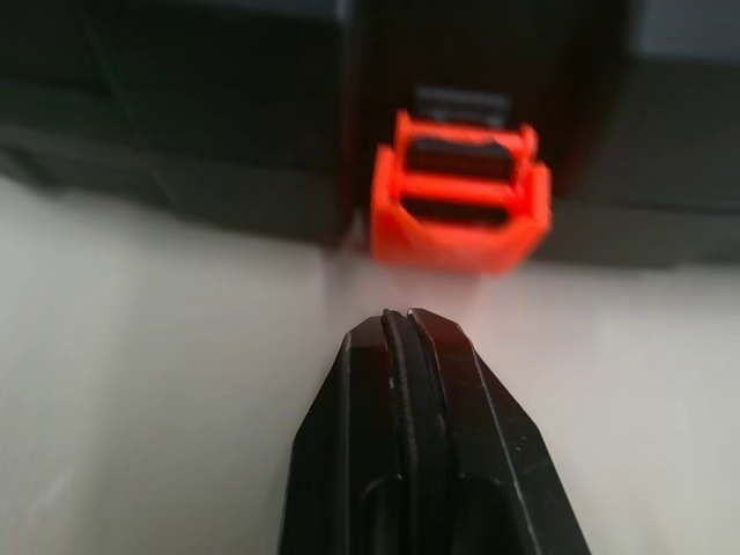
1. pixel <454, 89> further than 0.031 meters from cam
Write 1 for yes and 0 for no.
1
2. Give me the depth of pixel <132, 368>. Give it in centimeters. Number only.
9.2
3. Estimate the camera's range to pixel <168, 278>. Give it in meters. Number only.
0.099
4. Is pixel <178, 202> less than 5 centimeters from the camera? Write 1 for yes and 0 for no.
0
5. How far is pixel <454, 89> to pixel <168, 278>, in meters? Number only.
0.070
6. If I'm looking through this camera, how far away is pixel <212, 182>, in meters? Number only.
0.082
